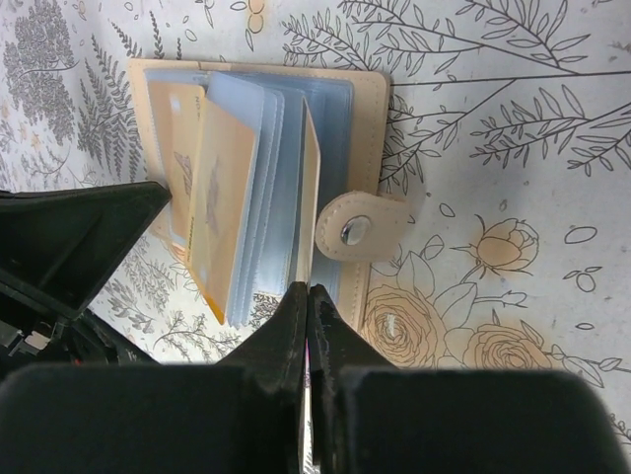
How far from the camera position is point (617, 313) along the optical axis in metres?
0.118

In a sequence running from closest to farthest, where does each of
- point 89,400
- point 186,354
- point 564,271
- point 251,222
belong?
point 89,400
point 564,271
point 251,222
point 186,354

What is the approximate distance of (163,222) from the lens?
259 mm

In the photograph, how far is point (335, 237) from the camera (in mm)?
141

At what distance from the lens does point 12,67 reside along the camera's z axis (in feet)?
1.228

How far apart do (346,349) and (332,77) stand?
11.0 centimetres

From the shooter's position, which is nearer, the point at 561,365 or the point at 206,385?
the point at 206,385

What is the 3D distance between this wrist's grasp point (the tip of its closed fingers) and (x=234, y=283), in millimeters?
41

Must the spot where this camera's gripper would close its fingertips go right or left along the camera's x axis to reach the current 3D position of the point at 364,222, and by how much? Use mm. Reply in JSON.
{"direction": "right", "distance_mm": 18}

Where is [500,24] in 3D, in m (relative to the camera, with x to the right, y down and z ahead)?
(0.052, -0.060, 0.121)

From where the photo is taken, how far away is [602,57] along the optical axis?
108 mm

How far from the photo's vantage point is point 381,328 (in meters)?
0.173

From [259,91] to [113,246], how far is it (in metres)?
0.128

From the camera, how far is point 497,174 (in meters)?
0.131

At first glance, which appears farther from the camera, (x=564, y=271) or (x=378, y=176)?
(x=378, y=176)

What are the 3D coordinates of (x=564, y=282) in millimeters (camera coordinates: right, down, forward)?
(73, 14, 126)

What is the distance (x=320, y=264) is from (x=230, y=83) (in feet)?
0.276

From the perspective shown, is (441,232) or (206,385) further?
(441,232)

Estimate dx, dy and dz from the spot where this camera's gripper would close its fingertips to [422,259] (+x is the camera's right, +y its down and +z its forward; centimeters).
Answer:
(4.1, -1.2, 0.5)

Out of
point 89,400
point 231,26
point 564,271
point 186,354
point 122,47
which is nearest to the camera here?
point 89,400

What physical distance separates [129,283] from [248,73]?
204mm

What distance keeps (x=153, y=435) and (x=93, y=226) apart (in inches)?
8.74

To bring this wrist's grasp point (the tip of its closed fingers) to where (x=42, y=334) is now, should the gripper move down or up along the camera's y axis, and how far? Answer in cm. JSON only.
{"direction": "down", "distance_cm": 2.6}

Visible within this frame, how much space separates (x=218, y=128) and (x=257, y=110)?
3.1 cm

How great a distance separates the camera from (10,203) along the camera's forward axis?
0.202 metres

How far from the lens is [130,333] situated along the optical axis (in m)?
0.338

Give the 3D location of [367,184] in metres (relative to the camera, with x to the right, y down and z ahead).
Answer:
(0.019, -0.020, 0.160)
